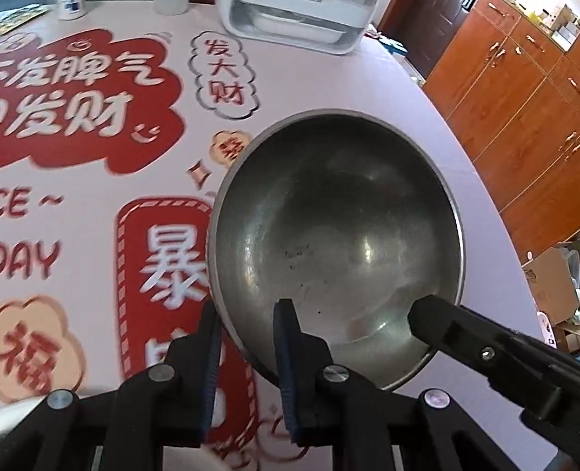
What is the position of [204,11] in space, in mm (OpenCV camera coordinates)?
(-143, -410, 491)

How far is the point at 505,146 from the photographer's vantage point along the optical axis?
1.514m

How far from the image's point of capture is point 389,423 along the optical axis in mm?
68

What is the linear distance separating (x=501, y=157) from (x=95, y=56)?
6.203 ft

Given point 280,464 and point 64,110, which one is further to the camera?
point 64,110

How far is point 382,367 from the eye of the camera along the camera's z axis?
129 millimetres

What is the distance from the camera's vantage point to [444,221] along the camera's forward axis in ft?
0.469

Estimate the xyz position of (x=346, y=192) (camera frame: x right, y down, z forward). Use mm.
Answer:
(27, -20, 156)

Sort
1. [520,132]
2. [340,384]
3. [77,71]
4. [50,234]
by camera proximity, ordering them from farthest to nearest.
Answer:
1. [520,132]
2. [77,71]
3. [50,234]
4. [340,384]

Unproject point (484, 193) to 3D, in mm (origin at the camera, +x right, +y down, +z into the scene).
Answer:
(321, -66, 474)

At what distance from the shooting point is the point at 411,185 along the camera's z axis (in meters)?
0.149

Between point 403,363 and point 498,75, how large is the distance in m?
2.014

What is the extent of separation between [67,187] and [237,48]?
338mm

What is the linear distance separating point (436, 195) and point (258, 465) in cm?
20.5

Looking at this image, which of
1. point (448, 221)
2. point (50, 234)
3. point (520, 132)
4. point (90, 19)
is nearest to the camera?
point (448, 221)

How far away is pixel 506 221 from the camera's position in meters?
1.551

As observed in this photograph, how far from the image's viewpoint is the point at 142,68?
0.355 meters

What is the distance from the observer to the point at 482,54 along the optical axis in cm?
152.2

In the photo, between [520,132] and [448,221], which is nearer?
[448,221]

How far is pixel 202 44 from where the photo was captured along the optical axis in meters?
0.424

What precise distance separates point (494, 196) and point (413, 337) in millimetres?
1874

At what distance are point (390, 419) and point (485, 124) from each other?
2.032 metres

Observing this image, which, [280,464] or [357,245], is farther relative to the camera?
[280,464]
